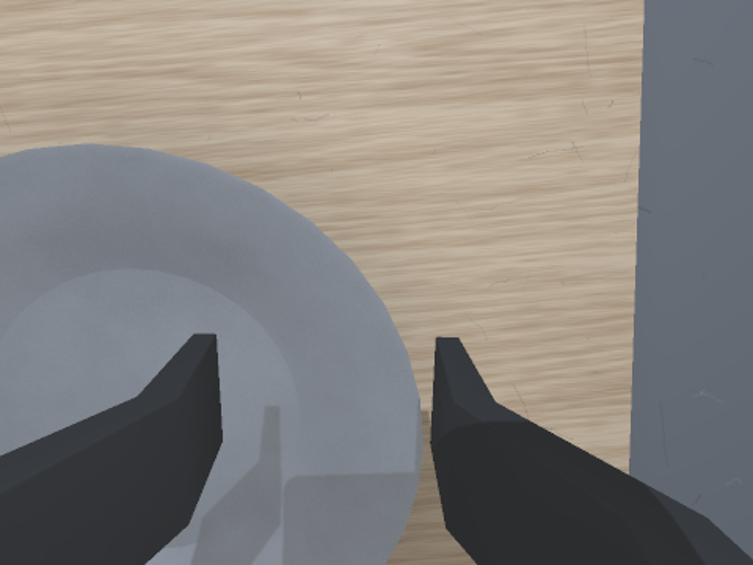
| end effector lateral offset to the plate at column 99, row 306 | Left by 8 cm |
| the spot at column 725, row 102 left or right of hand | Right |
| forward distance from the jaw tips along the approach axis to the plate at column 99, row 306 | 8 cm |
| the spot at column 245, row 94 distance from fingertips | 11 cm |
